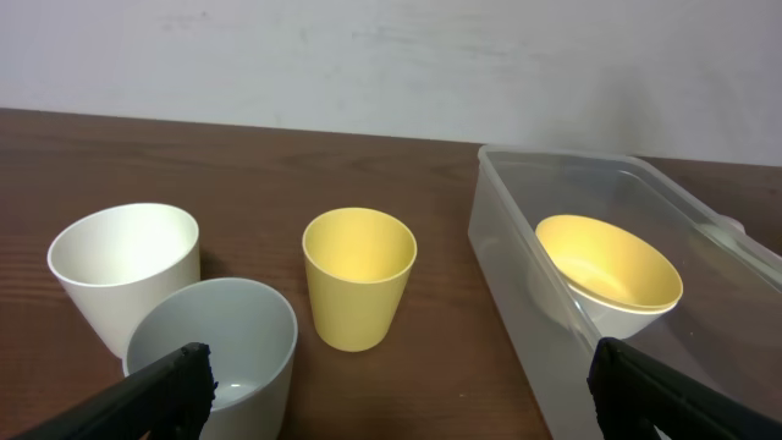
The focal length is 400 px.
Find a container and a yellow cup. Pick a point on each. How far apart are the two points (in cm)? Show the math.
Container: pixel (715, 337), depth ≈ 31.7 cm
Yellow cup: pixel (357, 240), depth ≈ 30.0 cm
Difference across the image ≈ 29.8 cm
Depth difference = 31.7 − 30.0 = 1.7 cm
Total distance = √(difference across the image² + depth difference²) = √(29.8² + 1.7²) = 29.8 cm
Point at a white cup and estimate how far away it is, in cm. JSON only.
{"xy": [124, 254], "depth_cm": 26.6}
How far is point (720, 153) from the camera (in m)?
0.681
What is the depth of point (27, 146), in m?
0.458
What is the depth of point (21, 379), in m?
0.244
